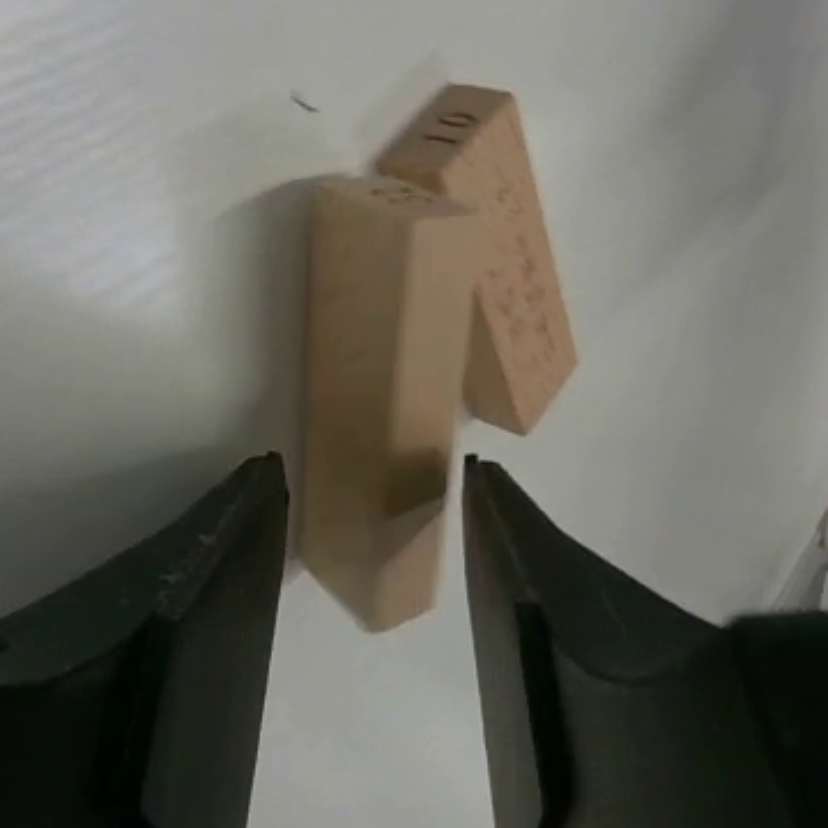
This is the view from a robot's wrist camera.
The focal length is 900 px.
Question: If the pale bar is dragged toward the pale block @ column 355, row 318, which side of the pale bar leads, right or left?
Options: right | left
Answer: left

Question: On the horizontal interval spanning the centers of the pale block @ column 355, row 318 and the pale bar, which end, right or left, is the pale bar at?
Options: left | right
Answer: right

